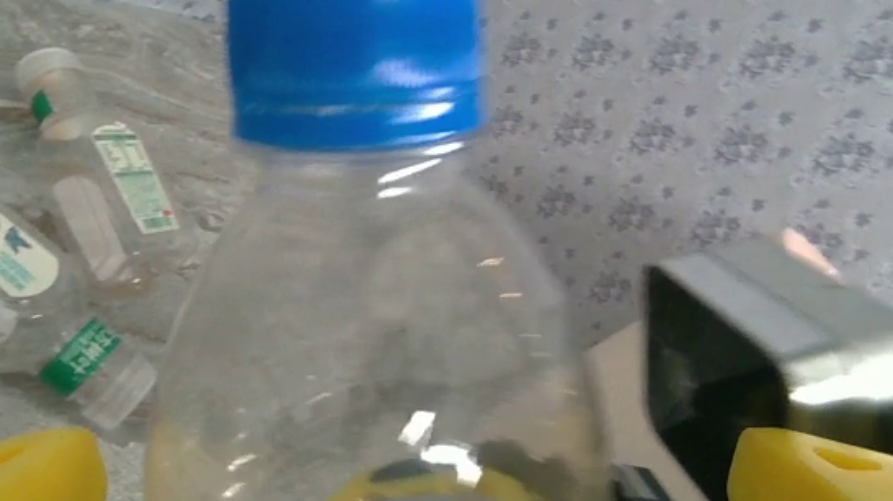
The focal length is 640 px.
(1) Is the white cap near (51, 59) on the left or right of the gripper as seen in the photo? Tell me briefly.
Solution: That's left.
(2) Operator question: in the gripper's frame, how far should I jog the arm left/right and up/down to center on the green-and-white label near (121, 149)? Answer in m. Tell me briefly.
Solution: You'd move 0.179 meters left and 0.055 meters down.
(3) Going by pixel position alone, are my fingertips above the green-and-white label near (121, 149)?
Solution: No.
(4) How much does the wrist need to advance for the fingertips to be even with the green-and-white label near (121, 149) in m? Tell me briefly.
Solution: Around 0.301 meters to go.
